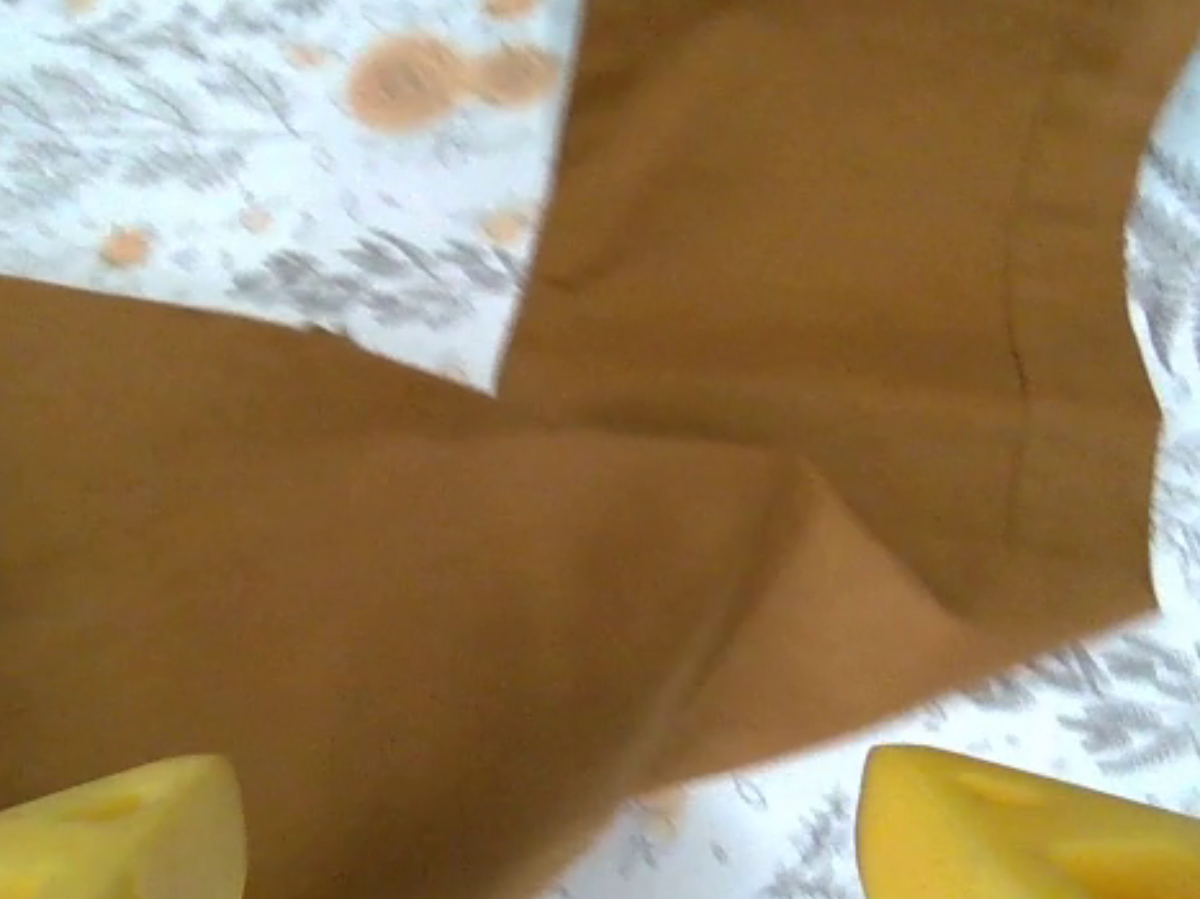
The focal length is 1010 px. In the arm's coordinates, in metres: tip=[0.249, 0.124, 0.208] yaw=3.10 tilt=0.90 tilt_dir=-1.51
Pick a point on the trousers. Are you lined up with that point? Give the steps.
Trousers: pixel (224, 553)
Spot straight below the gripper: (633, 873)
Error right in the picture: about -0.113 m
Error up in the picture: about 0.085 m
Picture right, in the arm's axes = (cos(yaw), sin(yaw)) = (cos(3.10), sin(3.10)) = (-0.999, 0.042)
Picture up, in the arm's axes = (-sin(yaw), cos(yaw)) = (-0.042, -0.999)
Move = error right * picture right + error up * picture up = -0.113 * (-0.999, 0.042) + 0.085 * (-0.042, -0.999) = (0.109, -0.090) m
New position = tip + move = (0.249, 0.124) + (0.109, -0.090) = (0.358, 0.034) m
Distance to move = sqrt(0.109^2 + (-0.090)^2) = 0.141 m
Lined up (within 0.02 m)? 0.141 >= 0.02, so no
